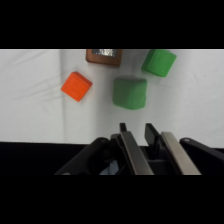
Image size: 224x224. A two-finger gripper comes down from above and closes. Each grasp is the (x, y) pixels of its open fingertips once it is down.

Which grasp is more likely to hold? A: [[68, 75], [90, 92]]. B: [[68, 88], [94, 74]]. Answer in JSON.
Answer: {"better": "A", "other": "finger_hits_object"}

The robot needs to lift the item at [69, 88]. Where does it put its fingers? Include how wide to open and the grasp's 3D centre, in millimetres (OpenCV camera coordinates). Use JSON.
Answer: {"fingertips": [[66, 77], [89, 94]], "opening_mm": 78, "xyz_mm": [-95, -77, 336]}

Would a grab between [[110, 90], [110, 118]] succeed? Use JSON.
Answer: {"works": false, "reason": "slips"}

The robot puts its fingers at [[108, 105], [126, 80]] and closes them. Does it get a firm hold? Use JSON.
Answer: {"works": false, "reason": "finger_hits_object"}

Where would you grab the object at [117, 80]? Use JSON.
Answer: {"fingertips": [[125, 109], [127, 78]]}

